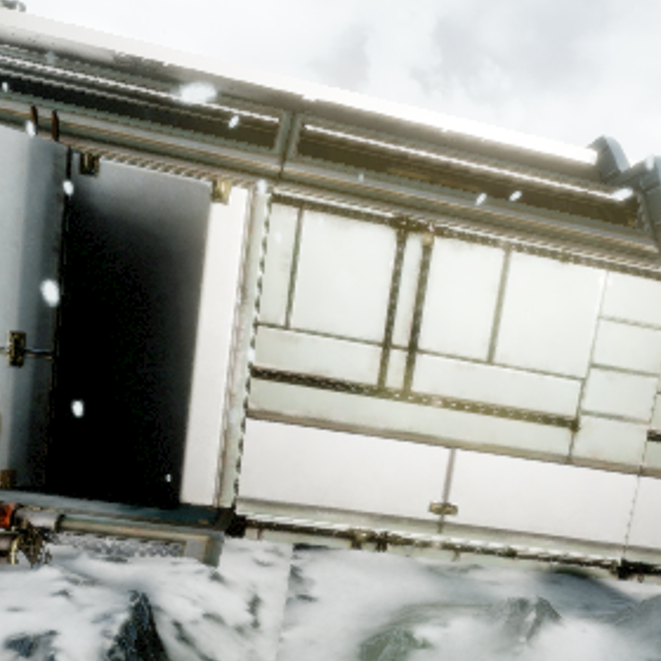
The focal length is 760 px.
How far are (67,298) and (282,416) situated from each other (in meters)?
1.92

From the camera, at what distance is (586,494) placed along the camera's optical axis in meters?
6.61

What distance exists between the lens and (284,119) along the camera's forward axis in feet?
25.5

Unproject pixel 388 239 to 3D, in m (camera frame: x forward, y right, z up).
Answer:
(6.68, 0.53, 0.72)

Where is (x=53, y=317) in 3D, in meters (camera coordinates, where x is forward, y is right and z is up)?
(6.69, -2.13, 0.03)

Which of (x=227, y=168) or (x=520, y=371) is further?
(x=227, y=168)

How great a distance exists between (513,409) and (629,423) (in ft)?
3.67

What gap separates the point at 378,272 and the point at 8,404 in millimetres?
3111

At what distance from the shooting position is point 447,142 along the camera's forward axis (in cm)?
932

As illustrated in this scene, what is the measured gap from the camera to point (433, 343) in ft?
21.8

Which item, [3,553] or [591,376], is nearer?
[3,553]

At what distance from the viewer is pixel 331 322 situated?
6.65 metres

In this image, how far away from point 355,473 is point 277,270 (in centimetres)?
181

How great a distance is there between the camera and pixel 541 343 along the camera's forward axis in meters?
6.65

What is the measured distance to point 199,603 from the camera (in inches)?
194

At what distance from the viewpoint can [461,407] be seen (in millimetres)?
6635

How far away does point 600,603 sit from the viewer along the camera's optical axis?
5786 mm

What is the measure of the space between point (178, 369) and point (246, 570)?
1.84m

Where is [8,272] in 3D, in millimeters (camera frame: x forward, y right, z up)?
(6476, -2347, 348)

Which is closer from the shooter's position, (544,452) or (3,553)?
(3,553)

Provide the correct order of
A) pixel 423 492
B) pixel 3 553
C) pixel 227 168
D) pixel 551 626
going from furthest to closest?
pixel 227 168
pixel 423 492
pixel 3 553
pixel 551 626

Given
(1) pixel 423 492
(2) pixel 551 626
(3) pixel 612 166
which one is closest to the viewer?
(2) pixel 551 626

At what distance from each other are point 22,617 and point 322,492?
3.13 m
